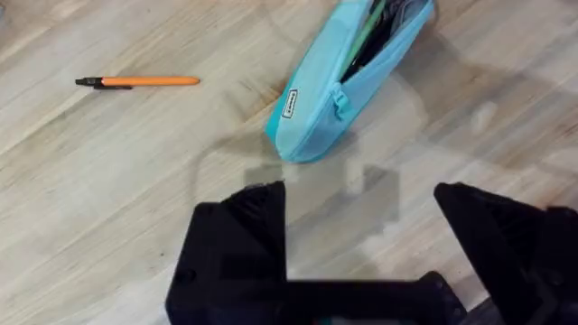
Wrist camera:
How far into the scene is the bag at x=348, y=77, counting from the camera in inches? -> Approximately 13.2 inches.
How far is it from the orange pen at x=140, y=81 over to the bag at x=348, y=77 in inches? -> Approximately 9.7 inches.
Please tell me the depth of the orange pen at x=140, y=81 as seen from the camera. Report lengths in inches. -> Approximately 15.5 inches.
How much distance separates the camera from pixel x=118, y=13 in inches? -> Approximately 15.8 inches.
